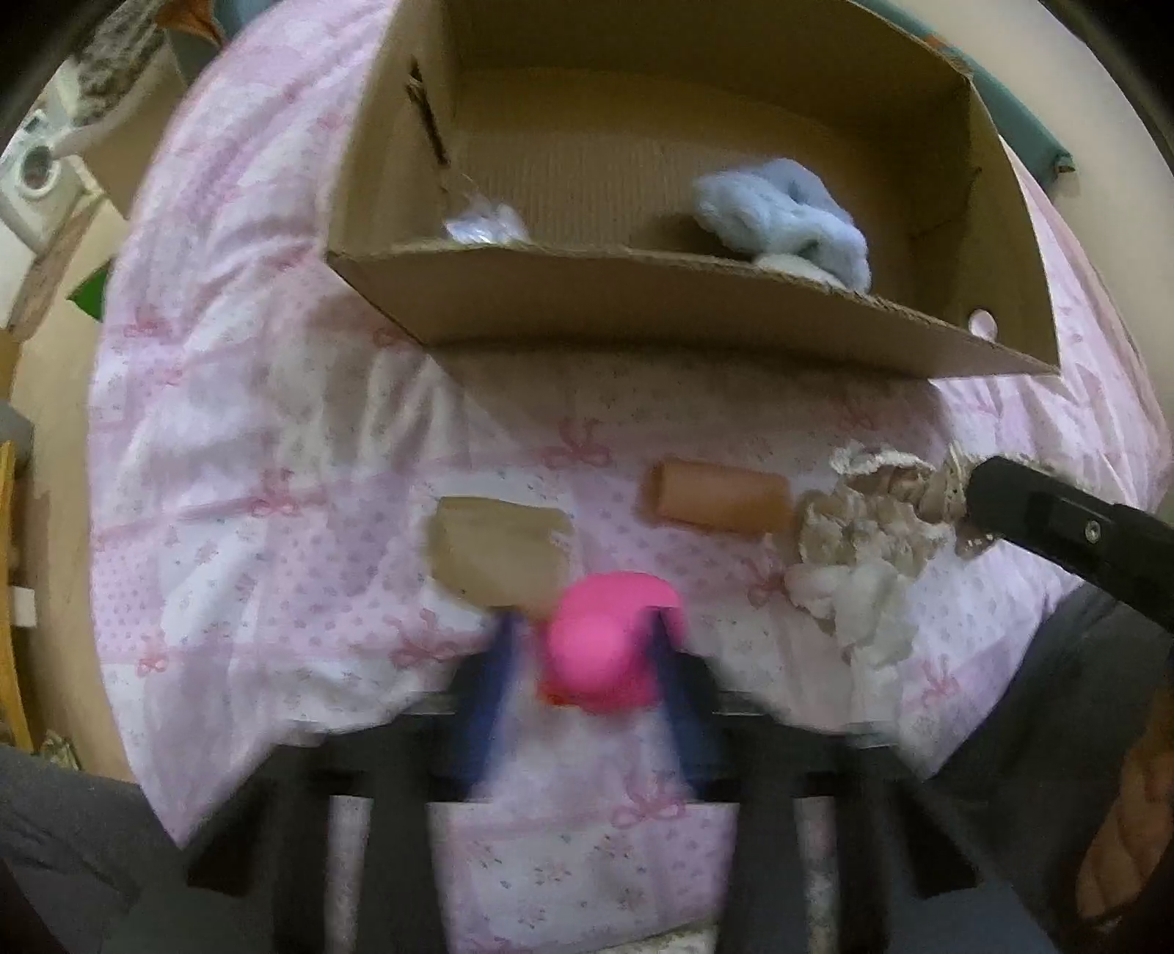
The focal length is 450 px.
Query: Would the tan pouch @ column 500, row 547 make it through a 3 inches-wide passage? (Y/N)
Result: Y
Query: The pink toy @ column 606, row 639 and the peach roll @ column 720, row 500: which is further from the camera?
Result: the peach roll
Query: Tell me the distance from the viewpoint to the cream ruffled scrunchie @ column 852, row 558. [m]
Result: 0.147 metres
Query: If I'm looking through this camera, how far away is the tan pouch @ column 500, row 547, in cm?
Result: 14.1 centimetres
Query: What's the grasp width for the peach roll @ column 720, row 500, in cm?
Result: 2.6 centimetres
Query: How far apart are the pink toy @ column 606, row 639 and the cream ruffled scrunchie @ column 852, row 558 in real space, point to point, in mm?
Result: 99 millimetres
